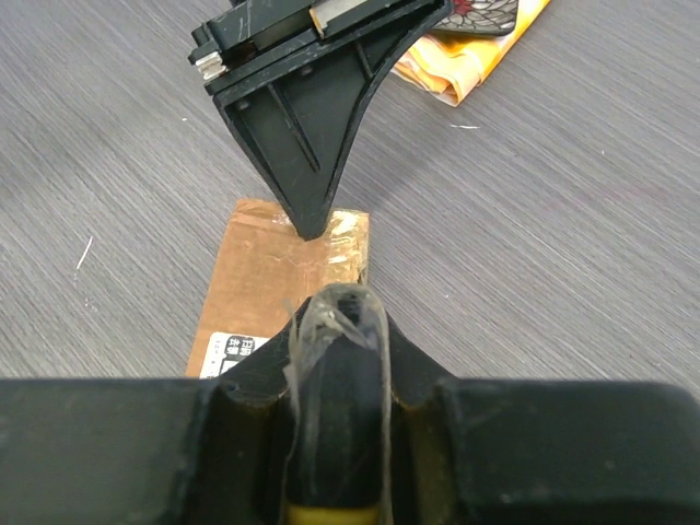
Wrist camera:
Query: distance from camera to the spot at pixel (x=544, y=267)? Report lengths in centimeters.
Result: ~29.6 cm
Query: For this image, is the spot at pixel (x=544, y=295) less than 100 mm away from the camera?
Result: no
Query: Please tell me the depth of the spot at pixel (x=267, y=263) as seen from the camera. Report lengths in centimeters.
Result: ~20.7 cm
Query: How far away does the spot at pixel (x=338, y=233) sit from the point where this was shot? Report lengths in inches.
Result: ~8.6 in
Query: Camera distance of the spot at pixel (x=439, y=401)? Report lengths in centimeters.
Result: ~3.9 cm
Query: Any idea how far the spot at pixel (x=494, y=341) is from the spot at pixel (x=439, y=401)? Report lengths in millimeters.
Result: ~251 mm
